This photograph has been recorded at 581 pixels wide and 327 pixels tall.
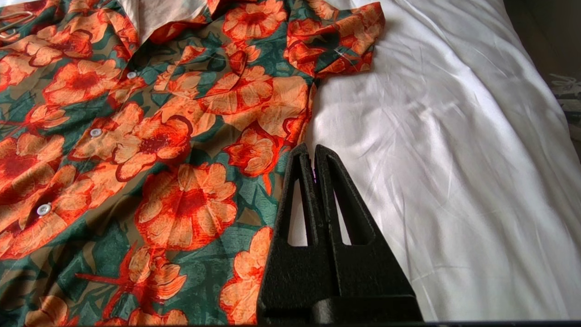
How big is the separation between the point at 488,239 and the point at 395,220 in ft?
0.273

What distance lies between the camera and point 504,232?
0.900 ft

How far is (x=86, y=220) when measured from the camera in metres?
0.289

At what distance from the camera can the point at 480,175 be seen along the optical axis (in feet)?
1.009

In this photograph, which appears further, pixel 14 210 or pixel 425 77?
pixel 425 77

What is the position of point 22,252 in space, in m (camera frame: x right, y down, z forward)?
(-0.253, 0.084, 0.280)

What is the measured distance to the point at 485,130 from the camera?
1.111 ft

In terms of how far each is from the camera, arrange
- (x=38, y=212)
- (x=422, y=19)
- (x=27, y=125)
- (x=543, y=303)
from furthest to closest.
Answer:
(x=422, y=19), (x=27, y=125), (x=38, y=212), (x=543, y=303)

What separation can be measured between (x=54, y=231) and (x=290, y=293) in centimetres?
32.4

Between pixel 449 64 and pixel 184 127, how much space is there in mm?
356

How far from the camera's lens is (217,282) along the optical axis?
26.3 centimetres

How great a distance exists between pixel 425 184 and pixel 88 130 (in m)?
0.394

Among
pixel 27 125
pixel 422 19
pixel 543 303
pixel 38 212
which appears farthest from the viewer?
pixel 422 19

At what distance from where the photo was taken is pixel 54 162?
0.335 meters

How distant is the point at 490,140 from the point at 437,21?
22.1 centimetres

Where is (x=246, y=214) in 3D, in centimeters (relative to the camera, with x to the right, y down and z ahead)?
(-4.4, 5.0, 29.4)

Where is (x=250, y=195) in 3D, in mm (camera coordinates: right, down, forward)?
(-41, 33, 306)

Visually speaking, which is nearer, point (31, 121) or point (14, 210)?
point (14, 210)

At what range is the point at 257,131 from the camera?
35.7 centimetres

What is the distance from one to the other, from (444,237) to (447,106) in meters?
0.170

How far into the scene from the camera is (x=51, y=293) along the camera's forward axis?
0.849 feet

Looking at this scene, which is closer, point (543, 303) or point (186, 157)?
point (543, 303)

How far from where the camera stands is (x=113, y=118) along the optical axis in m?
0.379
